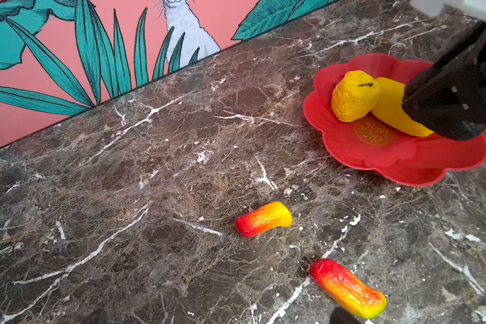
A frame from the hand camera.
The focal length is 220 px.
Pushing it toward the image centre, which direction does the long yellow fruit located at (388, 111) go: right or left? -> left
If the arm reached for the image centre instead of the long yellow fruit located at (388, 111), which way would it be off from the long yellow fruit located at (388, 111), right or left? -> left
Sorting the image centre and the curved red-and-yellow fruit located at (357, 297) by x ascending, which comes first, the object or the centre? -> the centre
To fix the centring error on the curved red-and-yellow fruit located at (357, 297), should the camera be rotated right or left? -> right
